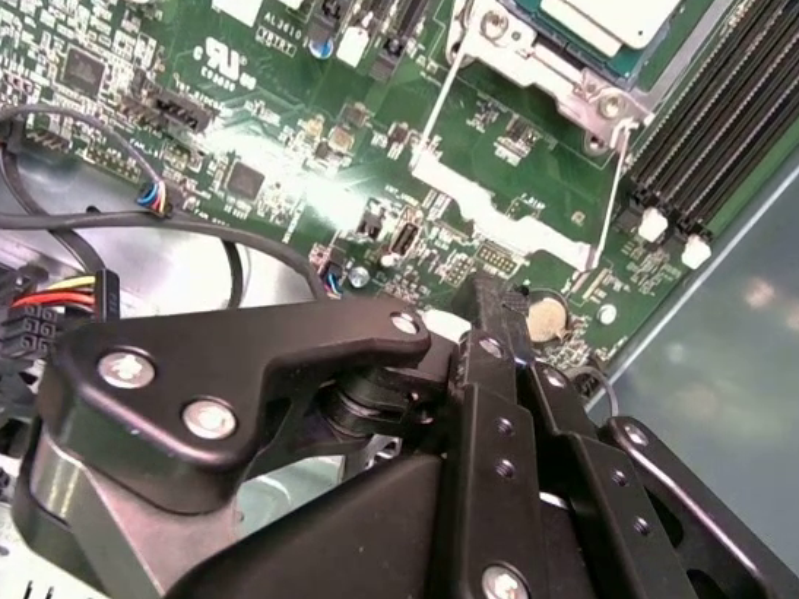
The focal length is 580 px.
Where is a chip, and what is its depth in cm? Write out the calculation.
Pixel: (82, 75)
Edge pixels: (74, 89), (91, 55)
Span in the image = sqrt((91 - 74)^2 + (89 - 55)^2) = 38 px
Physical span ≈ 1.3 cm
Distance = focal length * physical span / span in the image = 580 * 1.3 / 38 = 19.8 cm
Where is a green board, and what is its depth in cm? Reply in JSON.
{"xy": [282, 101], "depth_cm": 19.2}
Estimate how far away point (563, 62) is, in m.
0.182
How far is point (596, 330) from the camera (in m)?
0.241
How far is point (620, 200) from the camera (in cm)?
21.1
